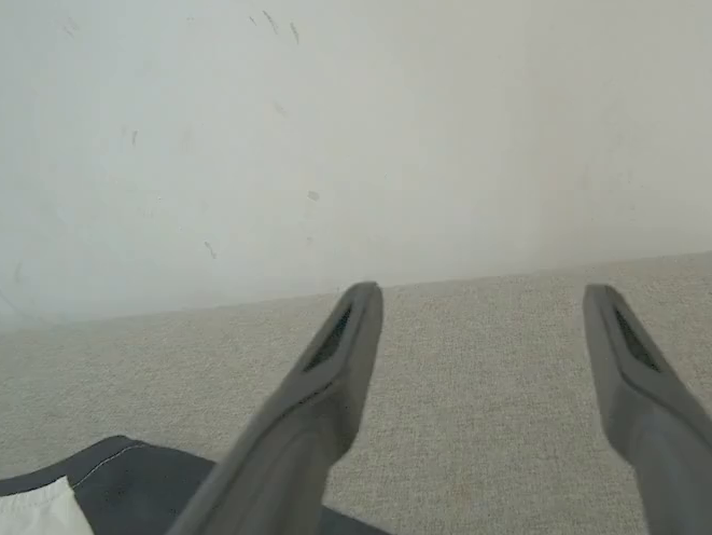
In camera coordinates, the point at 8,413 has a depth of 38.9 cm.
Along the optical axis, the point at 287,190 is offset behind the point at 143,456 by 25.5 cm.
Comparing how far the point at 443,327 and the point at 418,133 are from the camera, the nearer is the point at 443,327.
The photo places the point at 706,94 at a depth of 41.2 cm.
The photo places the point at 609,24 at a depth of 40.3 cm.
